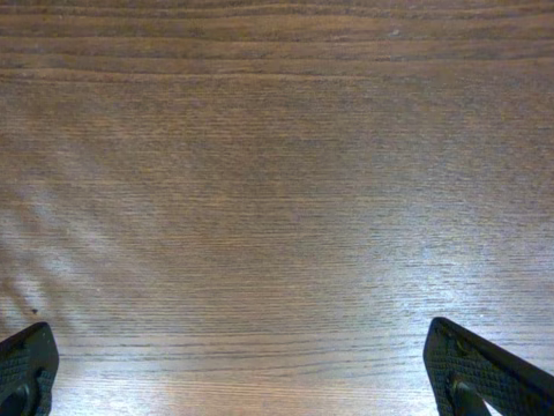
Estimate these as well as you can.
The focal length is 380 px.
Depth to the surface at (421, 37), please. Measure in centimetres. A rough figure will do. ~15 centimeters
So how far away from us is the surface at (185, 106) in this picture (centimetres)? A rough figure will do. ~15 centimeters
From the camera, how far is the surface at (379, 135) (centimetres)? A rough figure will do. ~16 centimeters
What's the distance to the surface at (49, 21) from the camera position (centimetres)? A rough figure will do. ~14 centimeters
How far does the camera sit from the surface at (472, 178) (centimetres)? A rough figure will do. ~17 centimeters
